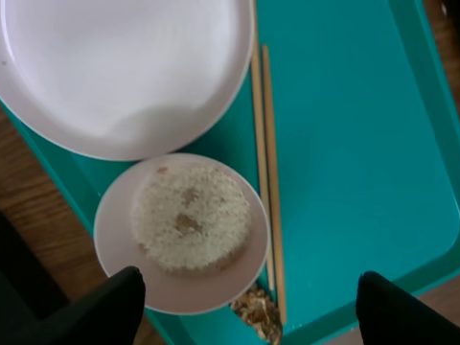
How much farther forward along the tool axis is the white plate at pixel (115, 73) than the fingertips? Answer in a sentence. In the gripper's forward direction, the gap from the tips to the white plate at pixel (115, 73) measures 16.5 cm.
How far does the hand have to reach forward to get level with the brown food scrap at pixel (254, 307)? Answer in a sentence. To be level with the brown food scrap at pixel (254, 307), the gripper must still advance 11.8 cm.
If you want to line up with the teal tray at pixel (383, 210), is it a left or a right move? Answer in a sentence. Relative to the gripper, the teal tray at pixel (383, 210) is on the right.
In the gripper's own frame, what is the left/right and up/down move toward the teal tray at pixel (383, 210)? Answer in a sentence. To line the gripper up with the teal tray at pixel (383, 210) in its own frame, it should move 11.7 cm to the right and 7.9 cm down.
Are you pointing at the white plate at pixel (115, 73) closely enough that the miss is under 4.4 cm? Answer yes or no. no
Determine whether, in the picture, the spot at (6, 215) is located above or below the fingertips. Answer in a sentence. The spot at (6, 215) appears above the fingertips in the picture.
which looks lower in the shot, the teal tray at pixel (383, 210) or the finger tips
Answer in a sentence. In the shot, the finger tips appear lower than the teal tray at pixel (383, 210).
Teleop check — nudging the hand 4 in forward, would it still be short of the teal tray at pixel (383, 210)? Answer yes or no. yes
